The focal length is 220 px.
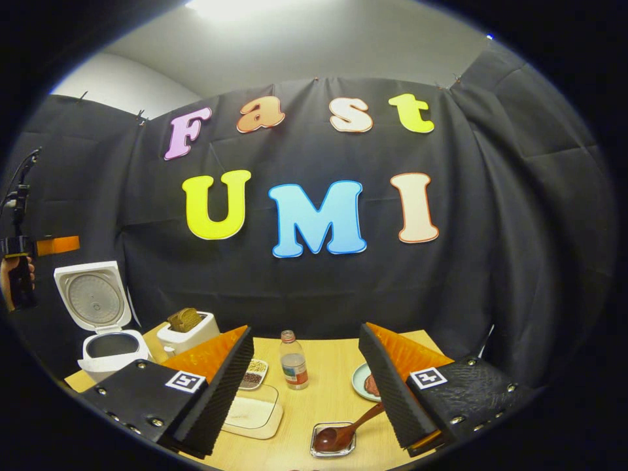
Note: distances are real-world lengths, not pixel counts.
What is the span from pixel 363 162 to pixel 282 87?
0.623 meters

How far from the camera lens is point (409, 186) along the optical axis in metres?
0.739

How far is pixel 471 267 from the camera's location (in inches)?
25.91

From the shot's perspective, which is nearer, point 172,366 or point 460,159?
point 172,366

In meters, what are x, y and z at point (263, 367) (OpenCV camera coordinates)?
(-0.142, 0.434, 0.483)

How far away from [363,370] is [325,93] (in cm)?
123.6

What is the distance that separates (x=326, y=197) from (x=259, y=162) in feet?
1.029

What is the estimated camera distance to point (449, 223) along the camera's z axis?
0.715 m

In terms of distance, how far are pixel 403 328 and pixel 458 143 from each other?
96.2 cm

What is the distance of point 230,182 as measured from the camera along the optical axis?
0.773 metres

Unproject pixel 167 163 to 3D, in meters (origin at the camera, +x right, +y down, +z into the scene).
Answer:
(-0.705, -0.406, 0.787)

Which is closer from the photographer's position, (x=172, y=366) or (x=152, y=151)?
(x=172, y=366)

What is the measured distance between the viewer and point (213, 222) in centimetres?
77.0

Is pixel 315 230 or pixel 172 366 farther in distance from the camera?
pixel 315 230

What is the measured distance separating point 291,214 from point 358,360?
60.3cm

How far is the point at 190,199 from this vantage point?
0.776 meters

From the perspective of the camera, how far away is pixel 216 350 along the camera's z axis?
9.8 cm

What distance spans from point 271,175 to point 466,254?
2.768ft

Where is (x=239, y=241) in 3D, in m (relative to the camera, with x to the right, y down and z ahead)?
(-0.285, 0.026, 0.768)

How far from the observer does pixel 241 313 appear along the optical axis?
75.9cm

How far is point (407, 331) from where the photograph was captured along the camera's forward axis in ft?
2.336
